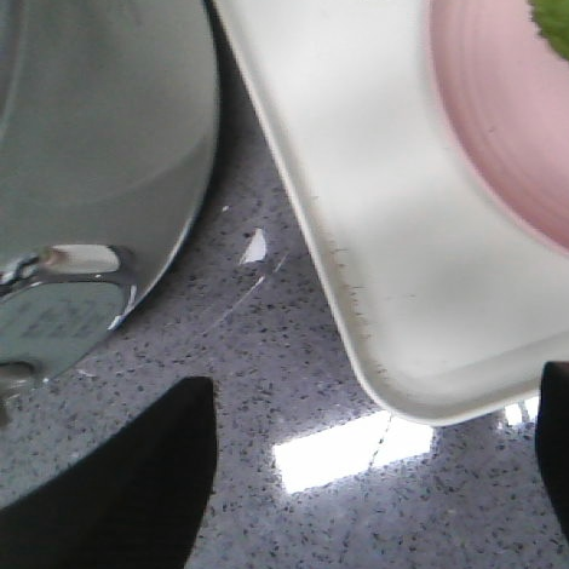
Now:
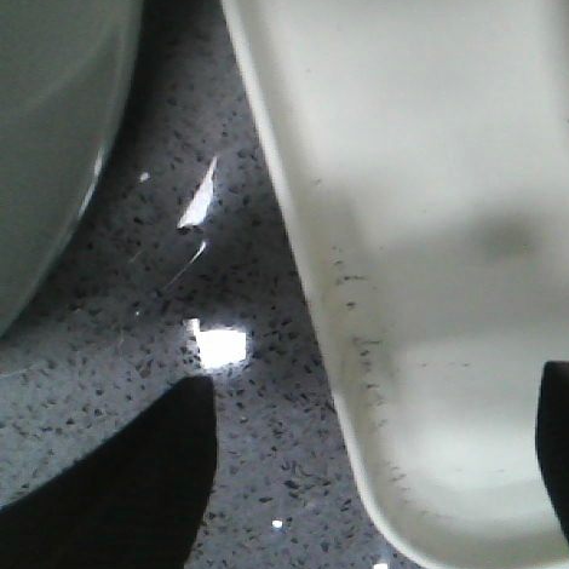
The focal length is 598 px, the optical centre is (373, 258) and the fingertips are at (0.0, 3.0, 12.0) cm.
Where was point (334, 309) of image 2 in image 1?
[331, 268]
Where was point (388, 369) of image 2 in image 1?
[368, 303]
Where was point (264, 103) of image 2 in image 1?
[286, 168]
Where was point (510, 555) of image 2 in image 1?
[455, 412]
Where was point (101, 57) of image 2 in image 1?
[195, 151]
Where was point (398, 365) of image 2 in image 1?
[374, 300]
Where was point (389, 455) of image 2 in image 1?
[374, 357]
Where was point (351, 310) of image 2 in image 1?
[342, 268]
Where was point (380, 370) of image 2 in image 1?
[363, 304]
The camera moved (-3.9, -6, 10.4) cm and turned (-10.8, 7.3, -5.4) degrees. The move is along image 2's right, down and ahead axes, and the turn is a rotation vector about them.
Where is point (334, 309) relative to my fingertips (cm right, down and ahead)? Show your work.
Match in image 1: (331, 268)
Lens distortion: small
With the camera's turn undone = (331, 268) rotated by (10.8, -7.3, 5.4) degrees = (257, 146)
Shift in y = 146 - 309 = -163 px
Pixels from centre = 146 - 258 = -112 px
Depth = (focal length * move down - pixels from centre * move ahead) / shift = (598 * (-6) - (-112) * 10.4) / (-163) = (-3588 - (-1164.8)) / (-163) = -2423.2 / (-163) = 14.9 cm
Right of the camera = (x - centre x) * depth / focal length = (334 - 373) * 14.9 / 598 = -1.0 cm
Down from the camera = (y - centre y) * depth / focal length = (309 - 258) * 14.9 / 598 = 1.3 cm
From the fingertips = (right, down, depth) - fingertips = (-1.0, 1.3, 14.9) - (0.0, 3.0, 12.0) = (-1.0, -1.7, 2.9) cm
Is that point where the fingertips would close? no
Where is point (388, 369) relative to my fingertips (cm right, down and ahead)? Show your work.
Match in image 1: (368, 303)
Lens distortion: small
With the camera's turn undone = (368, 303) rotated by (10.8, -7.3, 5.4) degrees = (292, 185)
Shift in y = 185 - 369 = -184 px
Pixels from centre = 185 - 258 = -73 px
Depth = (focal length * move down - pixels from centre * move ahead) / shift = (598 * (-6) - (-73) * 10.4) / (-184) = (-3588 - (-759.2)) / (-184) = -2828.8 / (-184) = 15.4 cm
Right of the camera = (x - centre x) * depth / focal length = (388 - 373) * 15.4 / 598 = 0.4 cm
Down from the camera = (y - centre y) * depth / focal length = (369 - 258) * 15.4 / 598 = 2.9 cm
From the fingertips = (right, down, depth) - fingertips = (0.4, 2.9, 15.4) - (0.0, 3.0, 12.0) = (0.4, -0.1, 3.4) cm
Is that point where the fingertips would close? no
